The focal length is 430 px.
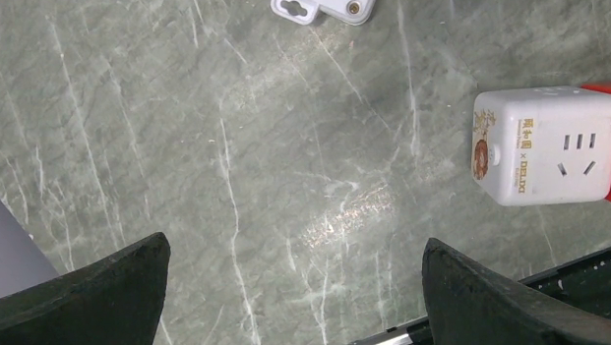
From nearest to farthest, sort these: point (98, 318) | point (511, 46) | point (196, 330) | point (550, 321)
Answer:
point (550, 321)
point (98, 318)
point (511, 46)
point (196, 330)

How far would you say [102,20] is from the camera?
0.289 metres

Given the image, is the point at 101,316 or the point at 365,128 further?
the point at 365,128

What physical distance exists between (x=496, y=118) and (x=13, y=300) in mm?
217

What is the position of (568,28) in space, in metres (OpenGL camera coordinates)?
(0.154, 0.084, -0.248)

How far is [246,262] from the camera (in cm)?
32.8

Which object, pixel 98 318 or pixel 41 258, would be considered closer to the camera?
pixel 98 318

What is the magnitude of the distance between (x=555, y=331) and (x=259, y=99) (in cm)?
24.4

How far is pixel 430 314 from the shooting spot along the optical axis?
0.436ft

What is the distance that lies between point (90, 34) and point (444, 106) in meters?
0.241

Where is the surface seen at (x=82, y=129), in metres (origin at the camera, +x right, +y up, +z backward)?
(-0.163, 0.031, -0.315)

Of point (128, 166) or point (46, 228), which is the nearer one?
point (128, 166)

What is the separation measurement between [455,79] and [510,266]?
5.52 inches

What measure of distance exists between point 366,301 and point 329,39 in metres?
0.193

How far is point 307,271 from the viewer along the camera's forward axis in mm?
323

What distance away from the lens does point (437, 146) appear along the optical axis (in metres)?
0.280

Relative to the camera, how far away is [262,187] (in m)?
0.307

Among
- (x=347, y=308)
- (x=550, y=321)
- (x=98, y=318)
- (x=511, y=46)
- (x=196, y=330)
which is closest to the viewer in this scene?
(x=550, y=321)

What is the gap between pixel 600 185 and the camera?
8.50 inches

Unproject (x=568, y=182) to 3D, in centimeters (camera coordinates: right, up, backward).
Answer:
(13.7, -0.5, -21.7)

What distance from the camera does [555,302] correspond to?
8.8 cm

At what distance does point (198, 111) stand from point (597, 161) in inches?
9.51

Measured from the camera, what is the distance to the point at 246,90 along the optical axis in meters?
0.288
